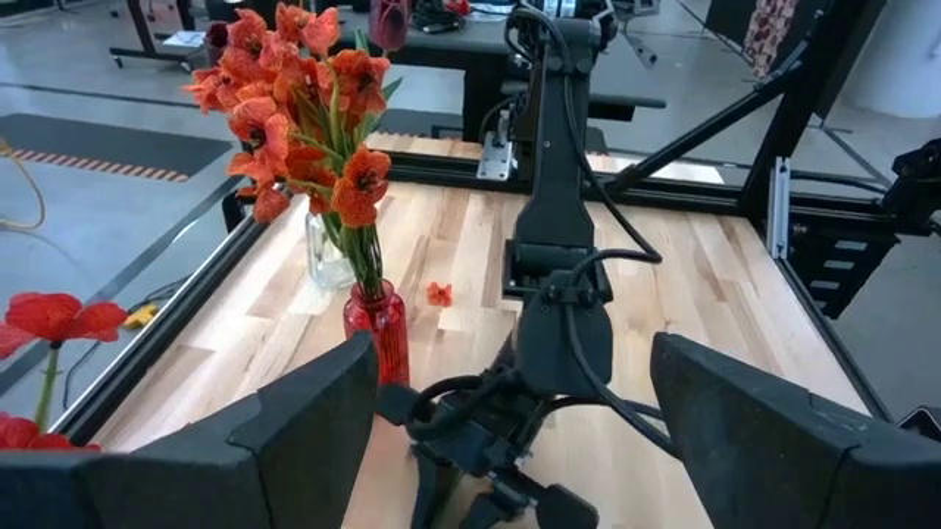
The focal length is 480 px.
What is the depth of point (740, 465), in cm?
7.7
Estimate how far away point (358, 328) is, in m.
0.39
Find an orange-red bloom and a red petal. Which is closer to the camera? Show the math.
Orange-red bloom: at (360, 188), depth ≈ 20.4 cm
Red petal: at (40, 315), depth ≈ 14.7 cm
Depths: 14.7 < 20.4
Closer: red petal
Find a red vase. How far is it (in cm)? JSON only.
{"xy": [371, 315], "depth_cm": 38.4}
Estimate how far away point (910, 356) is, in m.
1.72
